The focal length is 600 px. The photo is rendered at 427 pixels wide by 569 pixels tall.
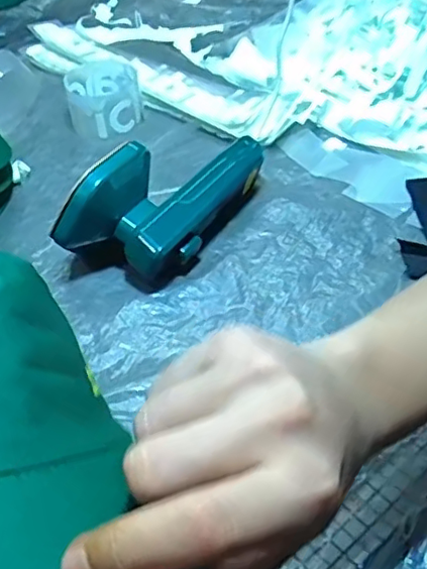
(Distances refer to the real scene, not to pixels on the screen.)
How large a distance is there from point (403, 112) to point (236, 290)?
0.274 metres

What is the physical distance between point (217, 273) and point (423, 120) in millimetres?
274

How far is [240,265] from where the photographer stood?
461 millimetres

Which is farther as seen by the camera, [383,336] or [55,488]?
[383,336]

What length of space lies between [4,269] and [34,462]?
0.075 metres

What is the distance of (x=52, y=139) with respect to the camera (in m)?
0.593

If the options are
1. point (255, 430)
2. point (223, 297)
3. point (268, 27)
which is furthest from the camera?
point (268, 27)

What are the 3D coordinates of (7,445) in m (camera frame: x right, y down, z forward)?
(-0.066, 0.051, 0.185)

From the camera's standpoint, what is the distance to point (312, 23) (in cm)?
70.1

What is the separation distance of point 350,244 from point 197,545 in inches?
14.00

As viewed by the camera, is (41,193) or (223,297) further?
(41,193)

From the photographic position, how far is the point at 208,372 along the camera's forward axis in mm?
210

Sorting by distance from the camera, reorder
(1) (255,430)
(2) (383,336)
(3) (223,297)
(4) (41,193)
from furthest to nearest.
(4) (41,193) > (3) (223,297) > (2) (383,336) > (1) (255,430)

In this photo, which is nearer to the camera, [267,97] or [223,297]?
[223,297]

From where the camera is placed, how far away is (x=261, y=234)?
1.593 ft

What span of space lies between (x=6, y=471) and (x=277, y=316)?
0.275m

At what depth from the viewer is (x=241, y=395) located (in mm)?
196

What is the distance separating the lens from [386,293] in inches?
17.23

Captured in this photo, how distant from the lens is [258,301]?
437 millimetres

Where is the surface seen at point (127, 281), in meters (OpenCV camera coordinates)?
(-0.066, -0.002, 0.452)

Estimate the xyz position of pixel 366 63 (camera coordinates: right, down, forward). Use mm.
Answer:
(151, -218, 613)

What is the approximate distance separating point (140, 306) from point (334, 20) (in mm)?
460

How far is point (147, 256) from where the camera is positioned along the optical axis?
1.410ft
